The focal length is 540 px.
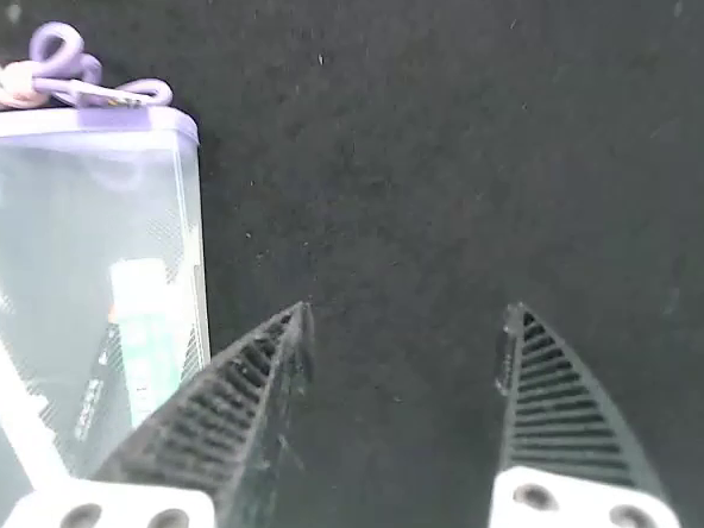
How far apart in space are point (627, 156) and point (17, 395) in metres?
0.332

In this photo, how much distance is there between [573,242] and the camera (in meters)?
0.294

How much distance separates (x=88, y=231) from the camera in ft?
0.811

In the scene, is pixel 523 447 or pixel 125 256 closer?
pixel 523 447

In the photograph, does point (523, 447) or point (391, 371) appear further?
point (391, 371)

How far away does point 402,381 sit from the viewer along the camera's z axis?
266 mm

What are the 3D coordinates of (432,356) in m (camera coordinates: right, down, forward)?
(0.040, 0.046, 0.271)

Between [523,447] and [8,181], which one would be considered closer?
[523,447]

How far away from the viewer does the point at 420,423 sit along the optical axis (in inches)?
10.43

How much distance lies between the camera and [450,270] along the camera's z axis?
279mm

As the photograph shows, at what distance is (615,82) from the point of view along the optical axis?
31.3 cm

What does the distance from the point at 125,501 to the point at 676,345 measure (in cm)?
30.2

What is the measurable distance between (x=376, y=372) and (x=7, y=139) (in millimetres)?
202

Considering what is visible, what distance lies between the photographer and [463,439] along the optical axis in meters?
0.267

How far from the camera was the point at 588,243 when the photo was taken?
295 mm

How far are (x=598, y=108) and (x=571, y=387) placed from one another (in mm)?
254

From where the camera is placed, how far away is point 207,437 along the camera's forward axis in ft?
0.316

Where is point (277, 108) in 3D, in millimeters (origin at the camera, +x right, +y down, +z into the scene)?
(-38, -80, 275)

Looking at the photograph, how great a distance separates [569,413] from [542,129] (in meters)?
0.237

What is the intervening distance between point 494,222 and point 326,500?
0.161 meters

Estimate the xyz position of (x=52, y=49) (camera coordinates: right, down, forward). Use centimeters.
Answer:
(-13.4, -9.6, 23.8)
